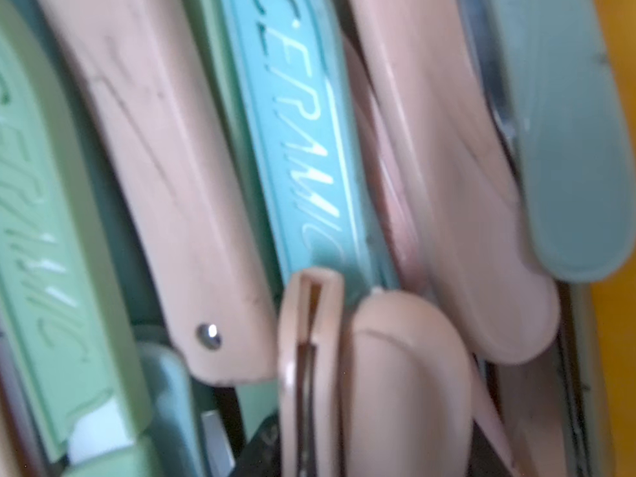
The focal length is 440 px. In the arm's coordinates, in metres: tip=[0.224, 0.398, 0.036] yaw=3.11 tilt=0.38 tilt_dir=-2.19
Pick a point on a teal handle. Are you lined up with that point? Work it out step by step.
Teal handle: at (572, 143)
Where the gripper would land: (360, 442)
Gap right in the picture ≈ 0.037 m
Gap up in the picture ≈ 0.061 m
Picture right, in the arm's axes = (cos(yaw), sin(yaw)) = (cos(3.11), sin(3.11)) = (-1.000, 0.032)
Picture up, in the arm's axes = (-sin(yaw), cos(yaw)) = (-0.032, -1.000)
Move = gap right × picture right + gap up × picture up = 0.037 × (-1.000, 0.032) + 0.061 × (-0.032, -1.000) = (-0.039, -0.060) m
Goal = tip + move = (0.224, 0.398) + (-0.039, -0.060) = (0.185, 0.338) m
Distance to move = √((-0.039)² + (-0.060)²) = 0.072 m
Lined up (within 0.02 m)? 0.072 ≥ 0.02, so no
